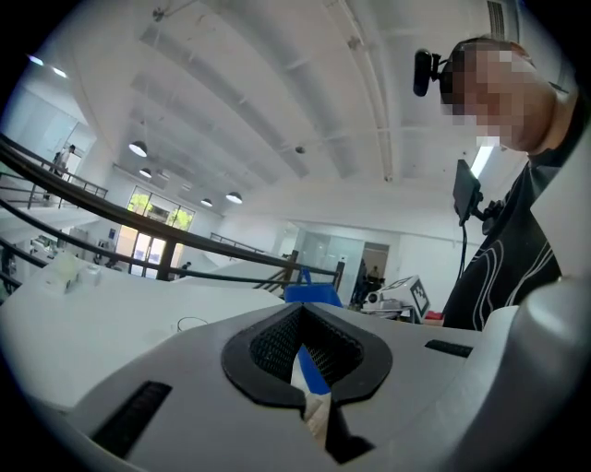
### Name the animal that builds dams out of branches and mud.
The beaver

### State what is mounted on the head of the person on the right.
A small black camera-like device

### How far is the spot at x=312, y=296 from me, looking through this camera? Answer in m.
0.16m

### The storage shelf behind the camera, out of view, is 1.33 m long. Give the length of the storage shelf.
1.33 m

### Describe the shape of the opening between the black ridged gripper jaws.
The opening is roughly diamond-shaped, with a narrow gap at the bottom.

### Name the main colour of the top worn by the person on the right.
The person's top is mainly black.

